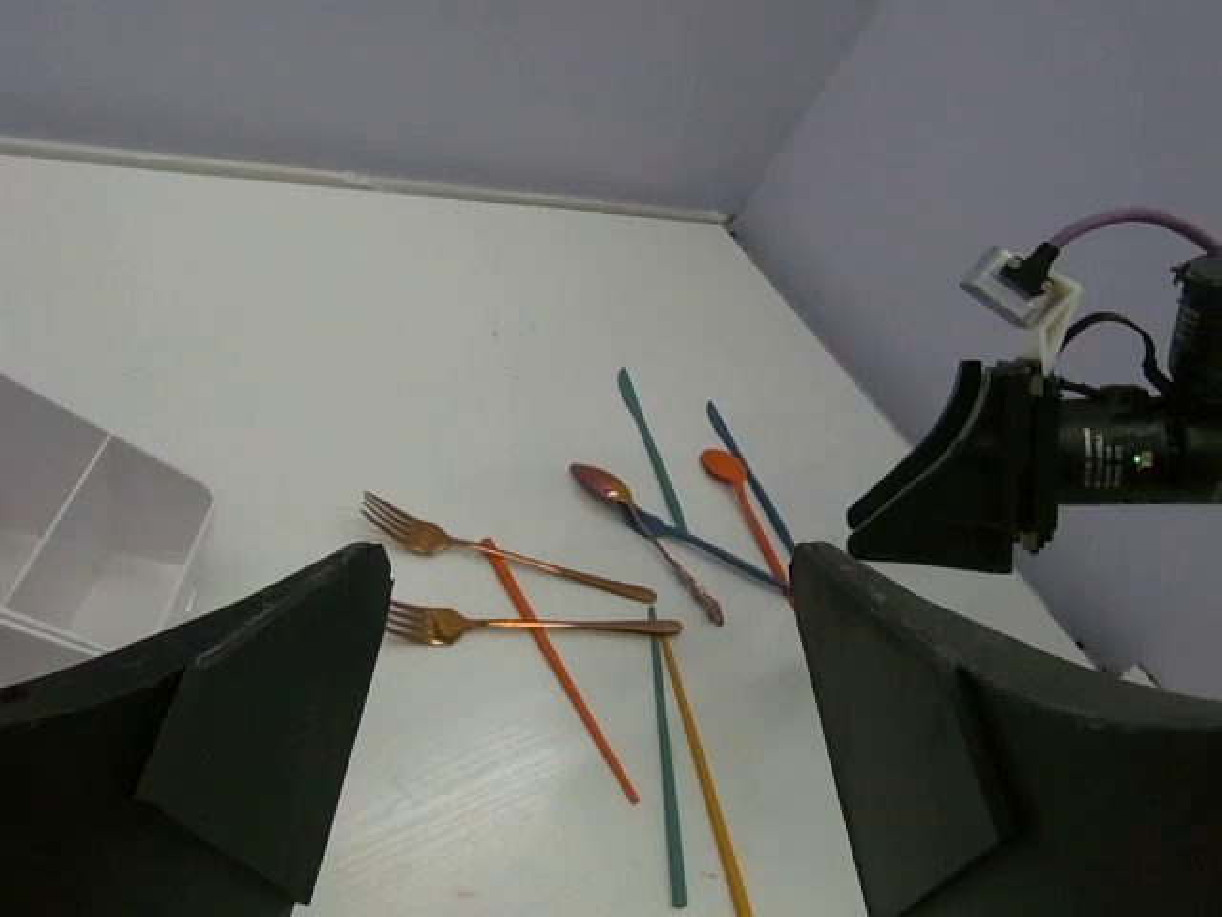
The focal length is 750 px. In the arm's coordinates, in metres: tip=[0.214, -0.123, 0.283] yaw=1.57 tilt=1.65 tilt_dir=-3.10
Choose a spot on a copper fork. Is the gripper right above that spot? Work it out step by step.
Copper fork: pixel (413, 533)
Where the gripper would land: (331, 902)
Offset right in the image ≈ -0.003 m
Offset up in the image ≈ 0.205 m
Image right, in the arm's axes = (cos(yaw), sin(yaw)) = (cos(1.57), sin(1.57)) = (0.001, 1.000)
Image up, in the arm's axes = (-sin(yaw), cos(yaw)) = (-1.000, 0.001)
Move = offset right × image right + offset up × image up = -0.003 × (0.001, 1.000) + 0.205 × (-1.000, 0.001) = (-0.205, -0.003) m
Target = tip + move = (0.214, -0.123) + (-0.205, -0.003) = (0.009, -0.126) m
Distance to move = √((-0.205)² + (-0.003)²) = 0.205 m
Lined up (within 0.02 m)? 0.205 ≥ 0.02, so no
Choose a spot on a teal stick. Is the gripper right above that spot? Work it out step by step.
Teal stick: pixel (655, 640)
Where the gripper would land: (331, 902)
Offset right in the image ≈ 0.171 m
Offset up in the image ≈ 0.179 m
Image right, in the arm's axes = (cos(yaw), sin(yaw)) = (cos(1.57), sin(1.57)) = (0.001, 1.000)
Image up, in the arm's axes = (-sin(yaw), cos(yaw)) = (-1.000, 0.001)
Move = offset right × image right + offset up × image up = 0.171 × (0.001, 1.000) + 0.179 × (-1.000, 0.001) = (-0.179, 0.171) m
Target = tip + move = (0.214, -0.123) + (-0.179, 0.171) = (0.035, 0.048) m
Distance to move = √((-0.179)² + 0.171²) = 0.248 m
Lined up (within 0.02 m)? 0.248 ≥ 0.02, so no
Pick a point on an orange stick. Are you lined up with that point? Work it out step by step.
Orange stick: pixel (499, 564)
Where the gripper would land: (331, 902)
Offset right in the image ≈ 0.055 m
Offset up in the image ≈ 0.203 m
Image right, in the arm's axes = (cos(yaw), sin(yaw)) = (cos(1.57), sin(1.57)) = (0.001, 1.000)
Image up, in the arm's axes = (-sin(yaw), cos(yaw)) = (-1.000, 0.001)
Move = offset right × image right + offset up × image up = 0.055 × (0.001, 1.000) + 0.203 × (-1.000, 0.001) = (-0.203, 0.055) m
Target = tip + move = (0.214, -0.123) + (-0.203, 0.055) = (0.011, -0.068) m
Distance to move = √((-0.203)² + 0.055²) = 0.210 m
Lined up (within 0.02 m)? 0.210 ≥ 0.02, so no
